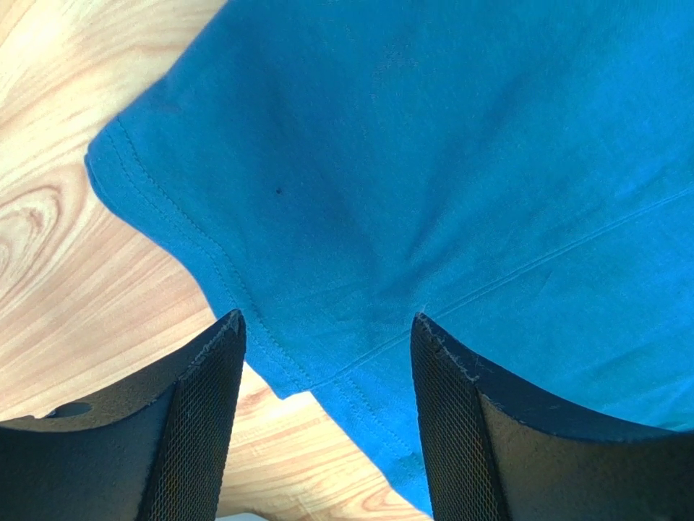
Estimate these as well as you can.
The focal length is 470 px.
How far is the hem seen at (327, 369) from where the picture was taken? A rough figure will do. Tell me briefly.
About 0.21 m from the camera.

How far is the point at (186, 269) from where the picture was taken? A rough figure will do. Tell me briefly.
About 0.19 m from the camera.

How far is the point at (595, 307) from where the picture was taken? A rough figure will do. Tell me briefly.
About 0.18 m from the camera.

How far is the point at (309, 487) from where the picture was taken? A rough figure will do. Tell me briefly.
About 0.24 m from the camera.

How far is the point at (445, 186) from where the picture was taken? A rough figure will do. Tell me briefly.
About 0.16 m from the camera.

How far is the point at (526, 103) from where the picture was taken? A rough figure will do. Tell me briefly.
About 0.15 m from the camera.

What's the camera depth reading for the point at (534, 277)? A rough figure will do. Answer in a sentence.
The point at (534, 277) sits about 0.17 m away.

